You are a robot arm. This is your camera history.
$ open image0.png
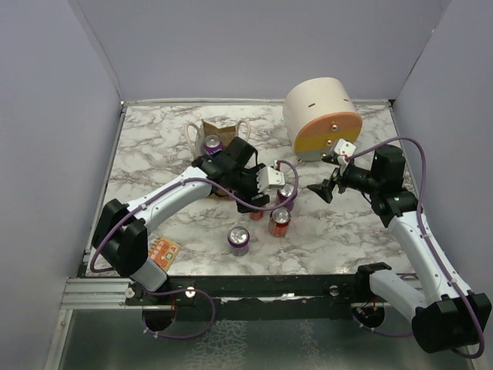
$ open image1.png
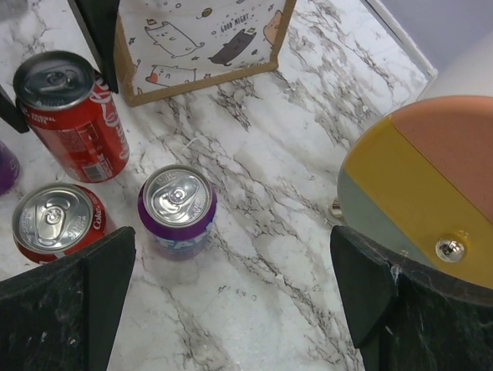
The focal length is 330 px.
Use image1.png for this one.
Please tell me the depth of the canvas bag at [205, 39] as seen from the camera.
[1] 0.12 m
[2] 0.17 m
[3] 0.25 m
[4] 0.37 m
[4] 0.37 m
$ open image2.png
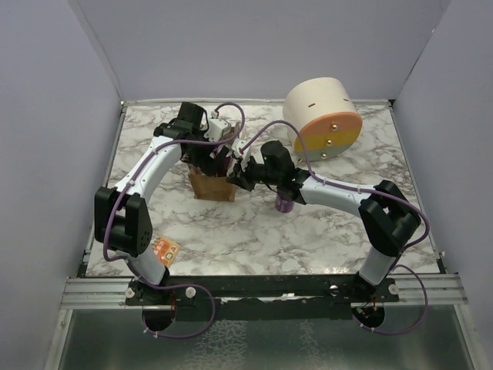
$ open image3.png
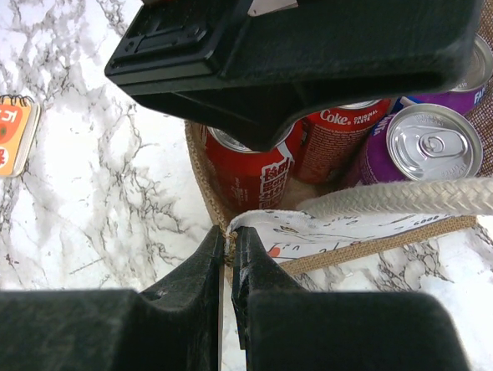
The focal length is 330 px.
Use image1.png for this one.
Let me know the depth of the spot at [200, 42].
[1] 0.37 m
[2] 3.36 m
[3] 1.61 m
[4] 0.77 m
[1] 0.37 m
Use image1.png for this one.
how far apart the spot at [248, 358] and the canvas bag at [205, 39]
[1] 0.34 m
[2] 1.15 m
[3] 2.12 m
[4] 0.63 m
[1] 0.34 m
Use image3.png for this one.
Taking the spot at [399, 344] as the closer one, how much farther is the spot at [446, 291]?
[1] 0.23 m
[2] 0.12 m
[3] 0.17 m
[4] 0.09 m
[1] 0.23 m
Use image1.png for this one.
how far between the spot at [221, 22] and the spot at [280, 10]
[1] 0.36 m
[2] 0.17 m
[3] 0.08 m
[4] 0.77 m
[3] 0.08 m
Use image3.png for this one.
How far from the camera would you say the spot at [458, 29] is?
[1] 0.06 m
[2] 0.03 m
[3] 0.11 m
[1] 0.06 m
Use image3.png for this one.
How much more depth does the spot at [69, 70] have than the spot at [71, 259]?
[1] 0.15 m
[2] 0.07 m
[2] 0.07 m
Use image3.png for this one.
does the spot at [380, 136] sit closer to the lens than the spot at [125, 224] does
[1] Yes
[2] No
[1] Yes
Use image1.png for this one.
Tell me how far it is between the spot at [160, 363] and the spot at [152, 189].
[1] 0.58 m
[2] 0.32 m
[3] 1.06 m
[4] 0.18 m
[4] 0.18 m
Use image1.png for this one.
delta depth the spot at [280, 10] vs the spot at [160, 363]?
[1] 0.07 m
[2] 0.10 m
[1] 0.07 m
